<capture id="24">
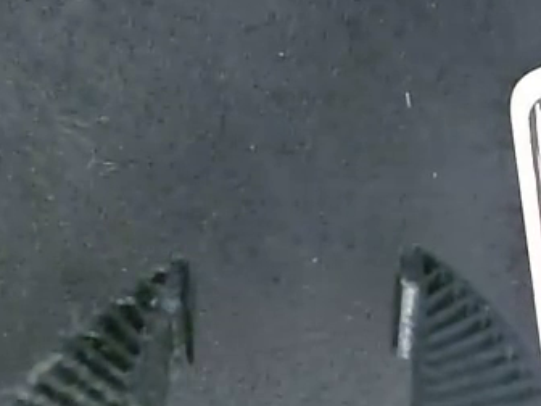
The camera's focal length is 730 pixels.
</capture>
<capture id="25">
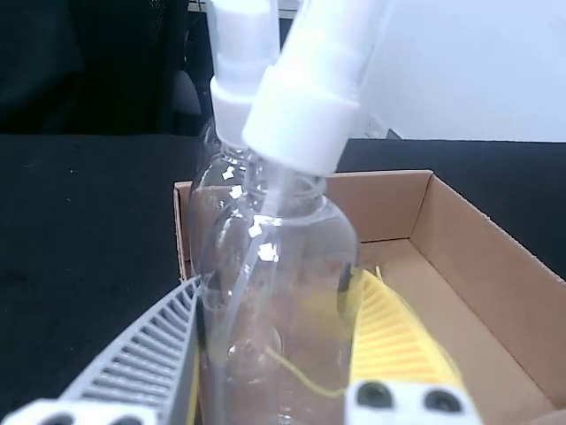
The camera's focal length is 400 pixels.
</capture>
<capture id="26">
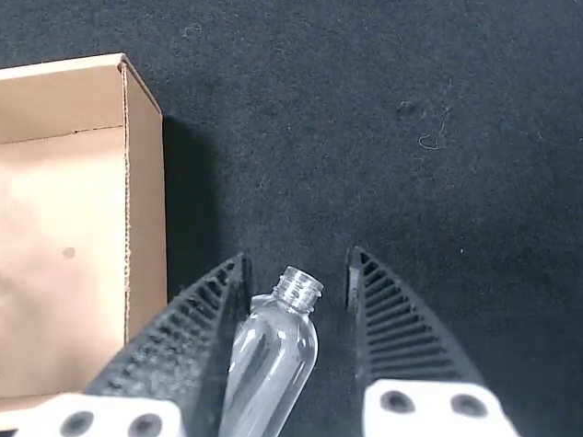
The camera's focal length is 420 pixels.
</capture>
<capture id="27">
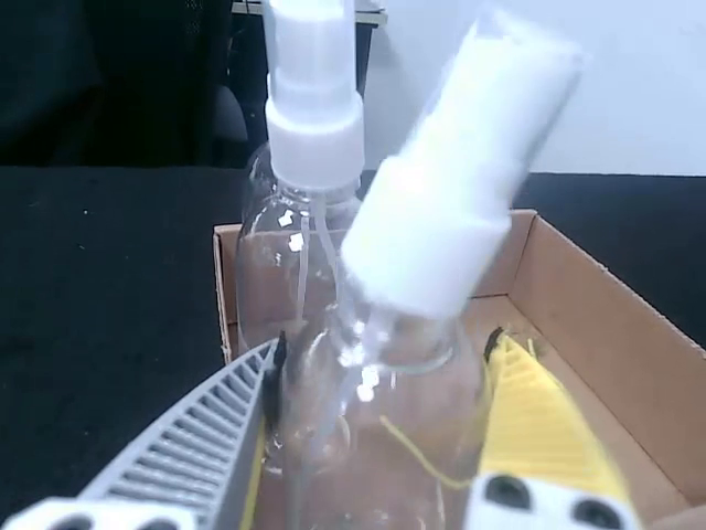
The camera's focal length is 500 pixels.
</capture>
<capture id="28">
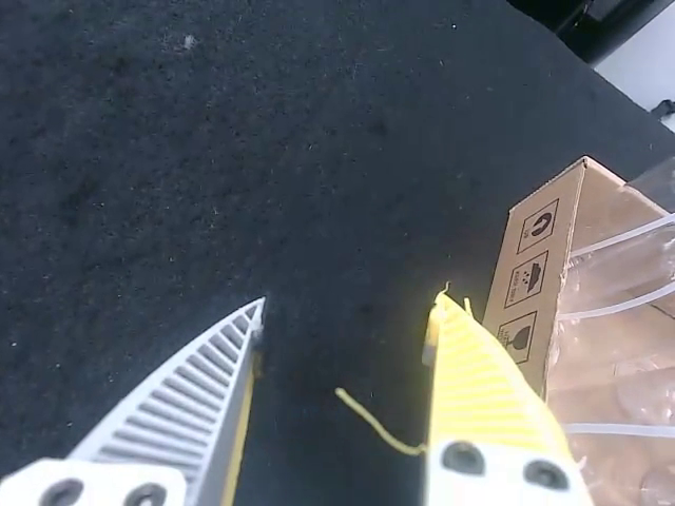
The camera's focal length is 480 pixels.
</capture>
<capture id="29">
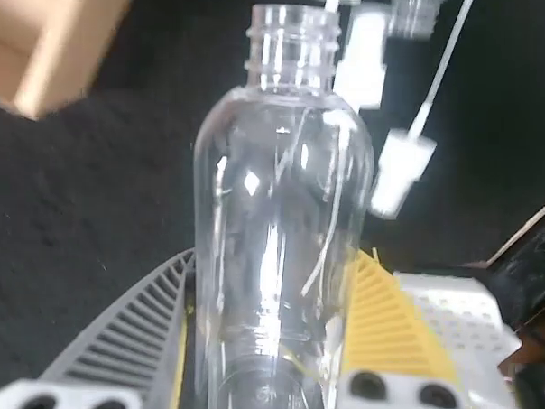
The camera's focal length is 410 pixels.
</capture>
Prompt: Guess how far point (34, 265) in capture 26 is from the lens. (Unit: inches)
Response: 9.1 inches

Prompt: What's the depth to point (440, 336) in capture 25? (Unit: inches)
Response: 8.8 inches

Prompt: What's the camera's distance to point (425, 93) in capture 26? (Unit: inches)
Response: 9.0 inches

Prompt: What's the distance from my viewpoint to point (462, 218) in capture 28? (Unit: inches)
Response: 10.0 inches

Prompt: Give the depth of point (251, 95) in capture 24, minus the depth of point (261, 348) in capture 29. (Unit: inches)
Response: 1.6 inches

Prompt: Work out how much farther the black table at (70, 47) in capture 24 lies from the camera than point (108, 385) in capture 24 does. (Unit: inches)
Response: 2.2 inches

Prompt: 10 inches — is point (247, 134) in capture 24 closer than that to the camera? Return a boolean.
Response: true

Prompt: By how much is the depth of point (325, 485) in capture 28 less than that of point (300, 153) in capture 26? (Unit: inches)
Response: 2.0 inches

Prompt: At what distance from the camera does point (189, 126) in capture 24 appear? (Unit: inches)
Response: 6.5 inches

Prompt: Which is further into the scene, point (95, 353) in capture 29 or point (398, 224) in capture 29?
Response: point (398, 224) in capture 29

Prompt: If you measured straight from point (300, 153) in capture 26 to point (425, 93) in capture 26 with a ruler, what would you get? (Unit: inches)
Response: 3.0 inches

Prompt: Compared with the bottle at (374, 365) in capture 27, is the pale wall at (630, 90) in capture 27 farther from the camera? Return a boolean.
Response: true

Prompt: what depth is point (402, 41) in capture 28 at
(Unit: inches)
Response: 11.8 inches

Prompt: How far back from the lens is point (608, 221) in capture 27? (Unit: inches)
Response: 16.3 inches

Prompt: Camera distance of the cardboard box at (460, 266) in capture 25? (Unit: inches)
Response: 9.6 inches

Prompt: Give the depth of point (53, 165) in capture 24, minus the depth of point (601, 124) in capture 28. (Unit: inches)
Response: -6.6 inches

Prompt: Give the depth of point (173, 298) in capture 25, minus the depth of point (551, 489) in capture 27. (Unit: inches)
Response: 1.3 inches

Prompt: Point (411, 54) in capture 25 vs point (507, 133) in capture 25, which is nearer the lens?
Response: point (507, 133) in capture 25

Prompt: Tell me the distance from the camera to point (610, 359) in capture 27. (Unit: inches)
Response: 8.7 inches

